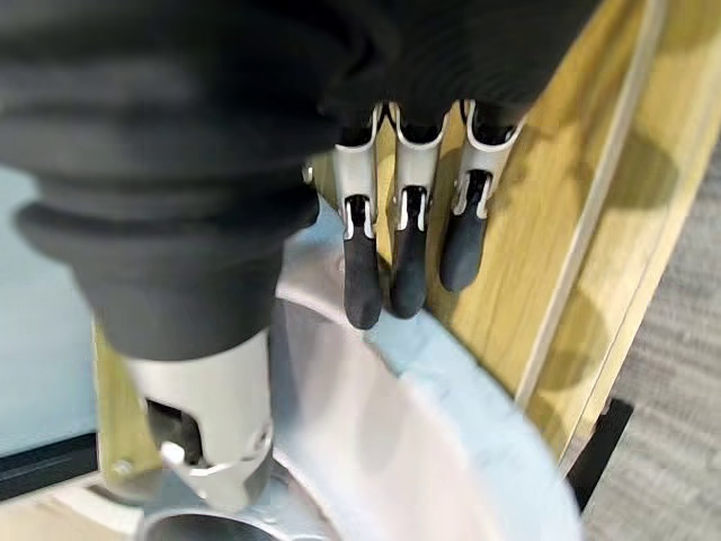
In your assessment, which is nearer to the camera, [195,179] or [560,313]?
[195,179]

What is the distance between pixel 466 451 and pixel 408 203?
9.3 cm

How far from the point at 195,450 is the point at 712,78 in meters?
0.155

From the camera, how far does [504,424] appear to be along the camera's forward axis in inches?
5.25

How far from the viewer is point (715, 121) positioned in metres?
0.091

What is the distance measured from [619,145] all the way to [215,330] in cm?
12.3

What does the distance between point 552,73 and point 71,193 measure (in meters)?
0.086

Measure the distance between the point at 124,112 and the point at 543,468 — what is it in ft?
0.514

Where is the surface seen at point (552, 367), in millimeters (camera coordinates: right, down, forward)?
(74, 29, 126)

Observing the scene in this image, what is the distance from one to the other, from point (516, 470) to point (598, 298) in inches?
2.59

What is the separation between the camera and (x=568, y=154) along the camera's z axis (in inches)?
4.53

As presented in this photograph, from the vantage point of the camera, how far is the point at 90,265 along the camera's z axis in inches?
2.24

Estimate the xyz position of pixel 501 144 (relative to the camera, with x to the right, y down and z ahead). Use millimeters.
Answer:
(50, -45, 113)

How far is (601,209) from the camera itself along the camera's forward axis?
111 millimetres

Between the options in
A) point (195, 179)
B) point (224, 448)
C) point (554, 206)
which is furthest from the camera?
point (554, 206)

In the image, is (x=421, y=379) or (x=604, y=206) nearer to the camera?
(x=604, y=206)

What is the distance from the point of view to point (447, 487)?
135 mm

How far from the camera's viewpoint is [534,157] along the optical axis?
0.401 feet

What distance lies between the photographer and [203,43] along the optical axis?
0.140 feet

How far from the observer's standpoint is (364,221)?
13.3 cm

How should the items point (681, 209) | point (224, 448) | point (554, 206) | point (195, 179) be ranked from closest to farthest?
point (195, 179) → point (224, 448) → point (681, 209) → point (554, 206)

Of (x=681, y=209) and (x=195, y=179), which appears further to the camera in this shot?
(x=681, y=209)

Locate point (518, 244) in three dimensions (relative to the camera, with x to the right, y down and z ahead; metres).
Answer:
(0.063, -0.015, 0.129)
